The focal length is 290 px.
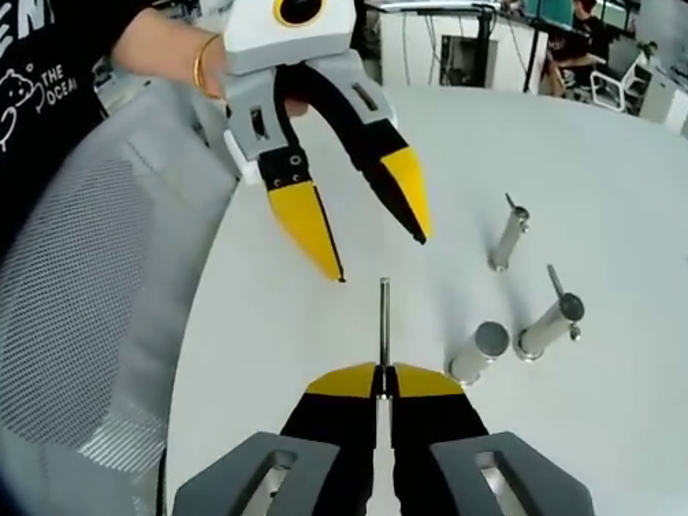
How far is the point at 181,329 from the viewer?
0.920 ft

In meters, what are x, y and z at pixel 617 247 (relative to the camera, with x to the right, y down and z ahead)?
(0.292, -0.004, 0.209)

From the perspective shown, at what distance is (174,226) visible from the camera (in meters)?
0.282

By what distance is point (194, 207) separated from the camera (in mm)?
300

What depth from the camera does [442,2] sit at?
1.247 ft

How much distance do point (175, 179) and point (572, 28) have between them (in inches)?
77.18

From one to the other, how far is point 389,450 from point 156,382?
23.7 cm

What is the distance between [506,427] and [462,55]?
8.793 feet

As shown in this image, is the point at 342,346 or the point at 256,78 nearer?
the point at 256,78

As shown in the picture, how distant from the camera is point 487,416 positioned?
15.6 centimetres

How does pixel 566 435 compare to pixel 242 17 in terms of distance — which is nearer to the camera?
pixel 242 17

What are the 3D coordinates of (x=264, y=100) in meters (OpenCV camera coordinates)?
(-0.045, -0.083, 0.136)

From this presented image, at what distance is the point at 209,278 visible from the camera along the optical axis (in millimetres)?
252

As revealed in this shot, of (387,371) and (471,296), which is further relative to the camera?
(471,296)

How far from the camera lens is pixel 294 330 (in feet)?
0.699

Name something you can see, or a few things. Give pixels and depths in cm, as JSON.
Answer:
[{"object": "bare pin", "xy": [476, 352], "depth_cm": 12.9}]

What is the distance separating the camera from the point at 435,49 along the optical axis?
1.448 metres

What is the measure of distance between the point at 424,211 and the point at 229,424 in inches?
7.55
